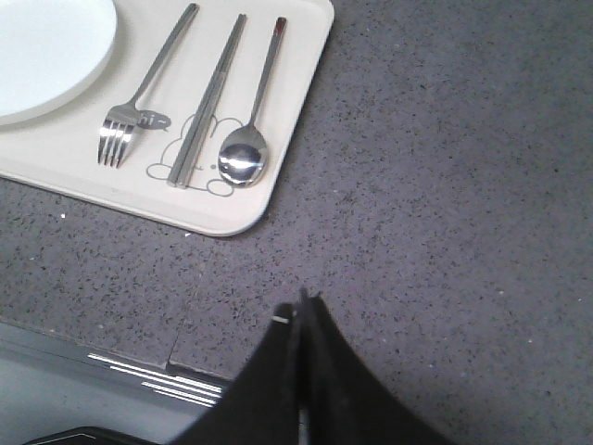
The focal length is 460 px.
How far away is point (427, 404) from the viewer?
0.279 meters

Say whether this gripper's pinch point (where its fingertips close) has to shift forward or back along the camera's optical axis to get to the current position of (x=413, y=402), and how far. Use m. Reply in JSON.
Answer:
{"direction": "forward", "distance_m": 0.162}

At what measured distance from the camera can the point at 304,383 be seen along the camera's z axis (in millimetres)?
91

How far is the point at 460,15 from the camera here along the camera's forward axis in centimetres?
44.5

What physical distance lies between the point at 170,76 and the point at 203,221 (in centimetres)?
14.2

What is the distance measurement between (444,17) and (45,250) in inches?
15.81

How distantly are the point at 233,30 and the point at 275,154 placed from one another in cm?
14.1

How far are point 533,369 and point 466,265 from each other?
0.247 ft

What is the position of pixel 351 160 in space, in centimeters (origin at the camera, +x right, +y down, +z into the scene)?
(4.6, -4.0, 36.0)

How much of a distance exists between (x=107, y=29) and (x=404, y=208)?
286 millimetres

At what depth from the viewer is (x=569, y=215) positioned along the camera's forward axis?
34.3cm

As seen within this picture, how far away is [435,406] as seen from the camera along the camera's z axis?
0.278m

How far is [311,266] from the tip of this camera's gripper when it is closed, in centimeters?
20.1

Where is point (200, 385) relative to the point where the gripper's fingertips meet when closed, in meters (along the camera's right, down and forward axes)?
(-0.060, 0.075, 0.167)

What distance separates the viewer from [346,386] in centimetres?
7.6

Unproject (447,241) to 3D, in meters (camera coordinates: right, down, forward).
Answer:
(0.111, 0.021, 0.329)

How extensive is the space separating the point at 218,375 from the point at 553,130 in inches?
12.85

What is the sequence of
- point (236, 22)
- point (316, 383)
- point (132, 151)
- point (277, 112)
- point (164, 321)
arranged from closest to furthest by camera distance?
point (316, 383) < point (164, 321) < point (132, 151) < point (277, 112) < point (236, 22)

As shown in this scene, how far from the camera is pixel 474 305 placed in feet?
1.011

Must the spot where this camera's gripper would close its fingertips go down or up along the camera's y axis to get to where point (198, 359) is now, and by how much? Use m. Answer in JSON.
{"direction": "down", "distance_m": 0.060}

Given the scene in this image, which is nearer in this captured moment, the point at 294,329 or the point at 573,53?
the point at 294,329

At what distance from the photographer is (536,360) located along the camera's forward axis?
29.3 centimetres

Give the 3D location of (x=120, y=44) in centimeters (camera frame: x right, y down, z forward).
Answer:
(-15.1, -14.6, 40.3)

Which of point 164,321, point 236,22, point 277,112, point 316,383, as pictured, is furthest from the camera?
point 236,22

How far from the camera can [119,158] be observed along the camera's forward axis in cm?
35.0

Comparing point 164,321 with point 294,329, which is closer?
point 294,329
